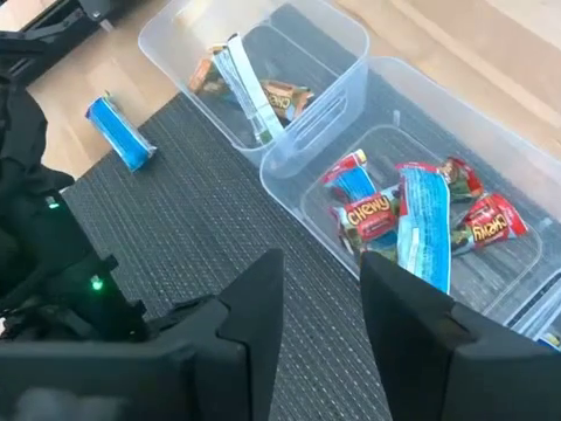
The camera is separated from the blue bar at pixel (123,129) by 418 mm.
The point at (185,173) is at a depth of 402 mm.
The photo places the point at (531,137) at a depth of 320 mm.
In the real scene, the blue bar at pixel (123,129) and the point at (185,173) are separated by 89 mm, point to point.
The range from the camera to the point at (318,347) is 309 mm.
The z-distance from the camera to the point at (395,108) is 360 mm.
